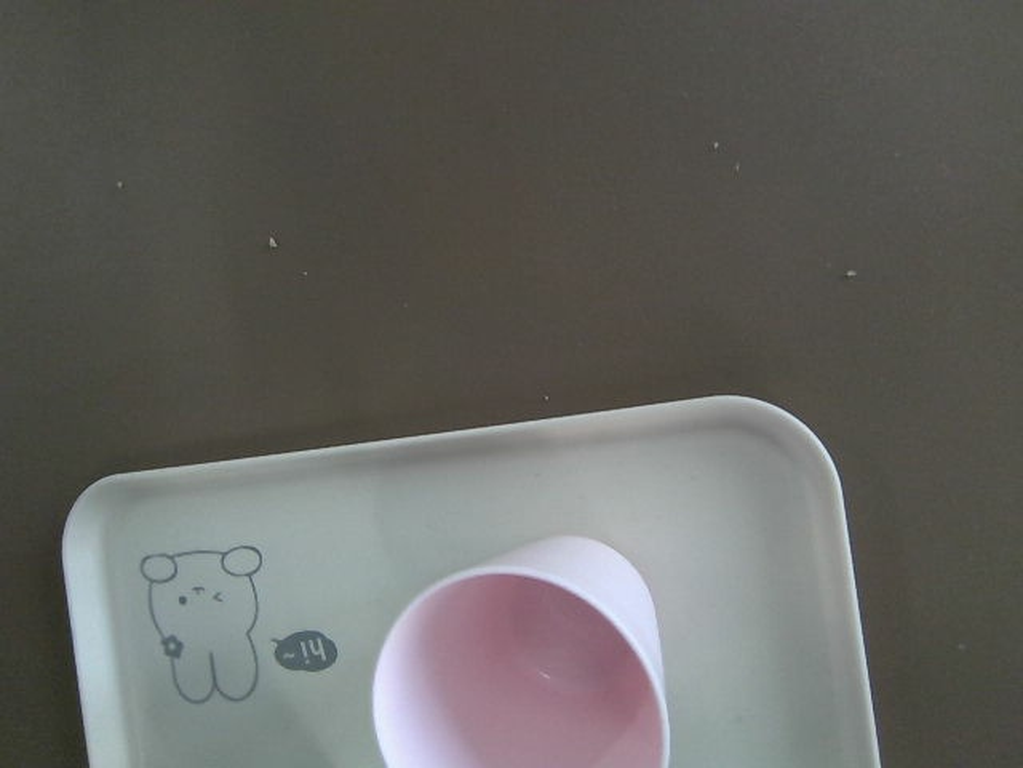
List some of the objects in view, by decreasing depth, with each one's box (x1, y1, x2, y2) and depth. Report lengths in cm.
- white rectangular tray: [64, 397, 879, 768]; 30.2 cm
- pink plastic cup: [374, 536, 670, 768]; 26.6 cm

